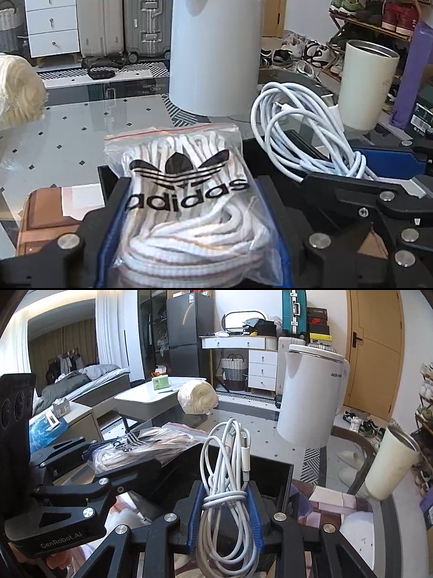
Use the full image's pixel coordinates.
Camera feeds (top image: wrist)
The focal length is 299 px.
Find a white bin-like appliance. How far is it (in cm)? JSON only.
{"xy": [217, 37], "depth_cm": 40.0}
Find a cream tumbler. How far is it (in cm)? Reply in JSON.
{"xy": [367, 85], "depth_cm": 36.9}
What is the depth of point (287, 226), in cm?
8.6
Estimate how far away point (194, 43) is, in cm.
41.3
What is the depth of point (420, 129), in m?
1.151
